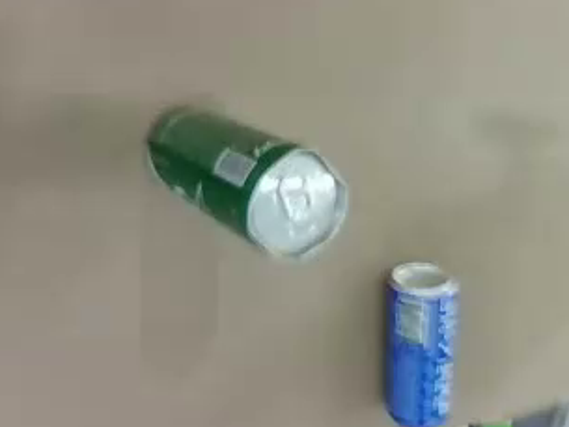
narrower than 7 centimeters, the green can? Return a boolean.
True
